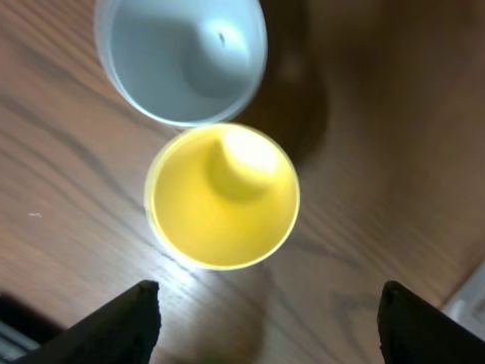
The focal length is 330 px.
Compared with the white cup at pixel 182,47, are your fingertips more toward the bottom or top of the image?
The fingertips are closer to the bottom edge than the white cup at pixel 182,47.
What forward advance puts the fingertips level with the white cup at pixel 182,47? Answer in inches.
To be level with the white cup at pixel 182,47, the gripper must still advance 6.7 inches.
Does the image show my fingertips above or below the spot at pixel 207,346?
In the image, the fingertips are above the spot at pixel 207,346.
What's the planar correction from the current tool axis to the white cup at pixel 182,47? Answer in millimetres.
To line the gripper up with the white cup at pixel 182,47 in its own frame, it should move 55 millimetres left and 58 millimetres up.
